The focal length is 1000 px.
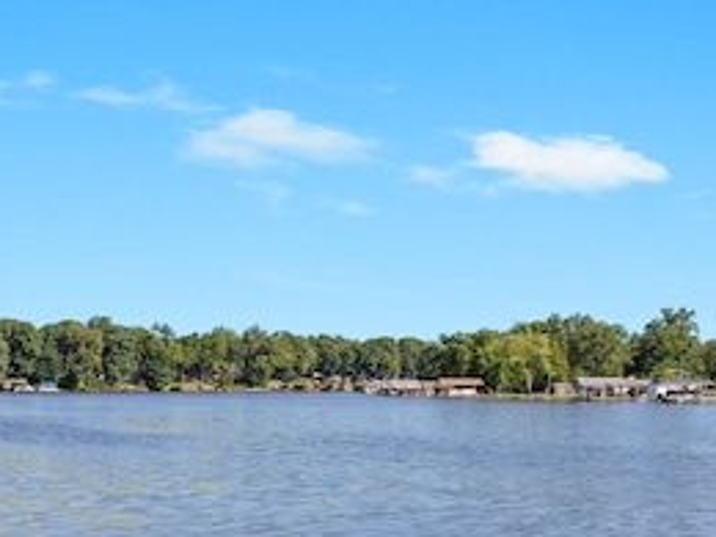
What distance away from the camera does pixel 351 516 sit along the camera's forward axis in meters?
24.9

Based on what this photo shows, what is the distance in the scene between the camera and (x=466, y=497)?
29391mm

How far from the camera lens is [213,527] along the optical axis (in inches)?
909

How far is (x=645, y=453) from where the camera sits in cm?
4940

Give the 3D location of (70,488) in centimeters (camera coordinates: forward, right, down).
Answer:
(3183, -899, 704)

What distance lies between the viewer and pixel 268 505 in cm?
2720

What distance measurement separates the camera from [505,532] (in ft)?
72.6

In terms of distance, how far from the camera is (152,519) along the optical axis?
80.5ft

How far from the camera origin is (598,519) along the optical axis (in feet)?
80.3

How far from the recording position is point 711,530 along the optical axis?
882 inches

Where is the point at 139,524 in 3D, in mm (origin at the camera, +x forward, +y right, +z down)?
(23541, -5113, 6093)
